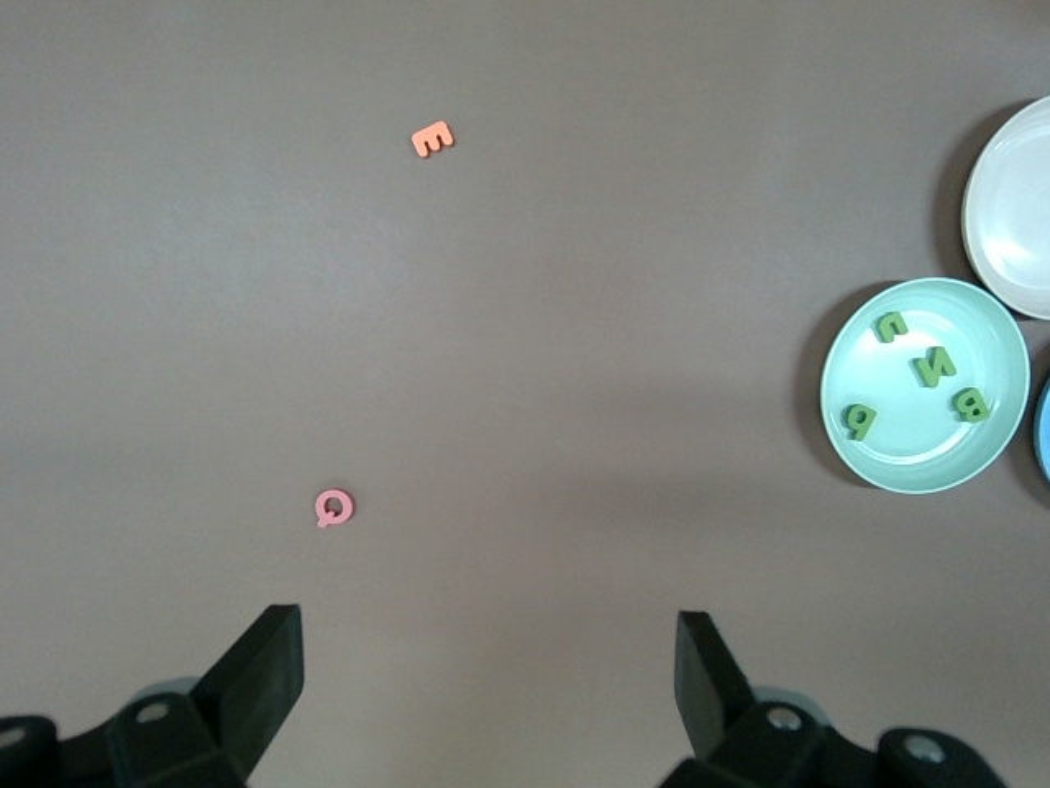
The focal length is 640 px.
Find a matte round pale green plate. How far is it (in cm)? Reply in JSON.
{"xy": [921, 417], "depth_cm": 60.4}
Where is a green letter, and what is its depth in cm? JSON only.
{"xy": [935, 365], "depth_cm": 59.0}
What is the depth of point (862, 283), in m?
0.588
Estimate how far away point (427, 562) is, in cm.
59.7
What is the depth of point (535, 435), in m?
0.587
